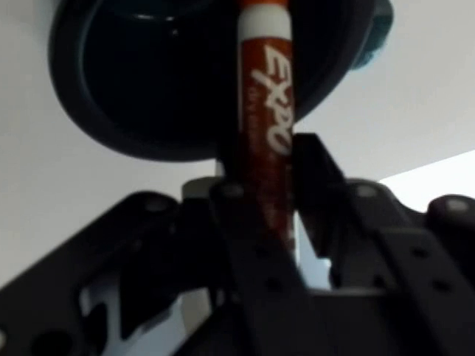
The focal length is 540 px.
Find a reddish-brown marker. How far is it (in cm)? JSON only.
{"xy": [265, 27], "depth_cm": 15.5}
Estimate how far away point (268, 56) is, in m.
0.153
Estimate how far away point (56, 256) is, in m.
0.103
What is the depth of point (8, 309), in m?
0.088
